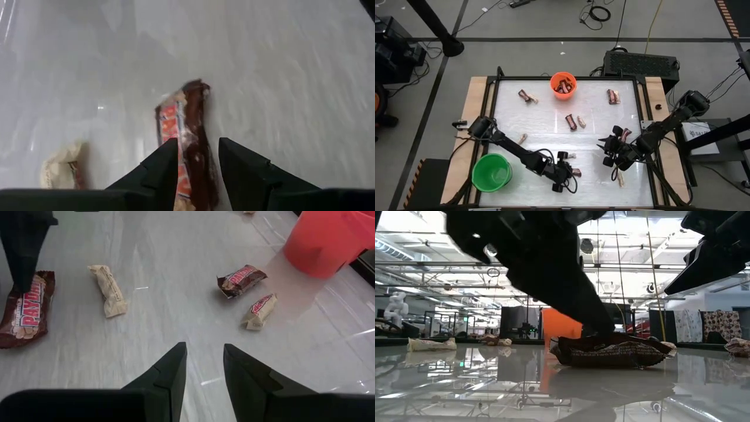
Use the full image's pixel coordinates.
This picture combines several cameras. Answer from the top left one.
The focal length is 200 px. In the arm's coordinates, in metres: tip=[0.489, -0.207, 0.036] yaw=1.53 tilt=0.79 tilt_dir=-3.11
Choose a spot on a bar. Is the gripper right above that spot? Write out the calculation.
Bar: at (192, 134)
Spot straight below the gripper: (198, 164)
Error right in the picture ≈ -0.004 m
Error up in the picture ≈ 0.022 m
Picture right, in the arm's axes = (cos(yaw), sin(yaw)) = (cos(1.53), sin(1.53)) = (0.041, 0.999)
Picture up, in the arm's axes = (-sin(yaw), cos(yaw)) = (-0.999, 0.041)
Move = error right * picture right + error up * picture up = -0.004 * (0.041, 0.999) + 0.022 * (-0.999, 0.041) = (-0.022, -0.003) m
New position = tip + move = (0.489, -0.207) + (-0.022, -0.003) = (0.467, -0.210) m
Distance to move = sqrt((-0.022)^2 + (-0.003)^2) = 0.022 m
Lined up (within 0.02 m)? 0.022 >= 0.02, so no
